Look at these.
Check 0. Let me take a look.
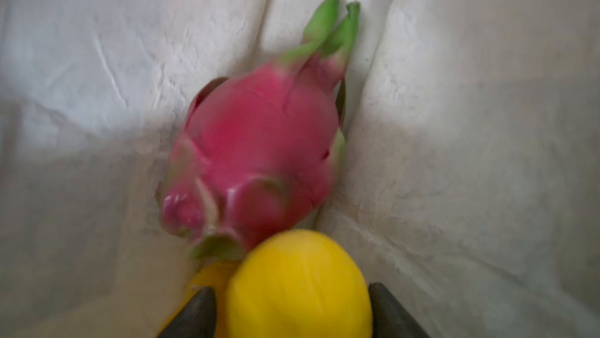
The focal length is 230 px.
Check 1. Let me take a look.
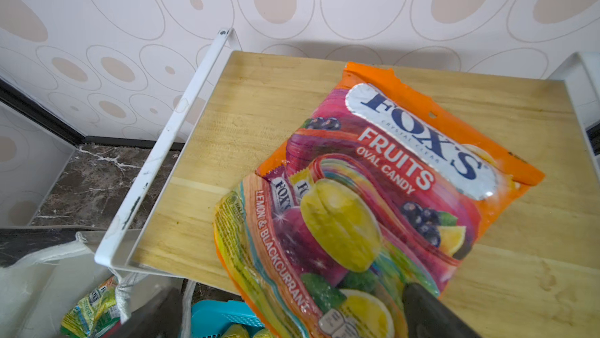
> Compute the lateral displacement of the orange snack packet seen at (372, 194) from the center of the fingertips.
Right by 43 millimetres
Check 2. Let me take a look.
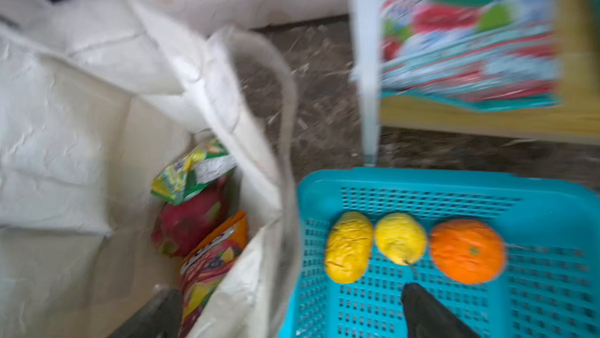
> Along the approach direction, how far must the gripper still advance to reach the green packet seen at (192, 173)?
201 millimetres
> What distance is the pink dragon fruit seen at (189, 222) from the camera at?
310 millimetres
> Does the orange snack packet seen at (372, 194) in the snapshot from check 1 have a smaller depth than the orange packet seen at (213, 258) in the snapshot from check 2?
Yep
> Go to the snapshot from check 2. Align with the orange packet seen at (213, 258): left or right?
Left
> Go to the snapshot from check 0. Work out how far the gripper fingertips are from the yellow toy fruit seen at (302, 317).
22 millimetres
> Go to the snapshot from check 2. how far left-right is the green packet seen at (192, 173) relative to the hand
Left by 127 millimetres
